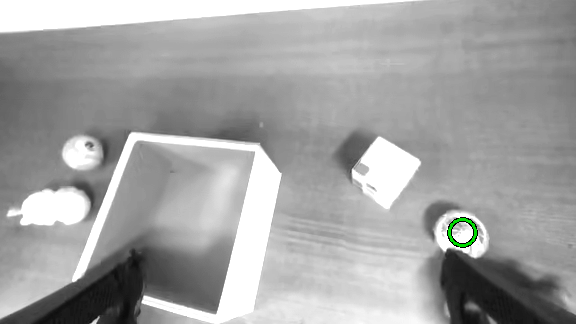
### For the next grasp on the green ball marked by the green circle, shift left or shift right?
right

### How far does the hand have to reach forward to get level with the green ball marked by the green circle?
~19 cm

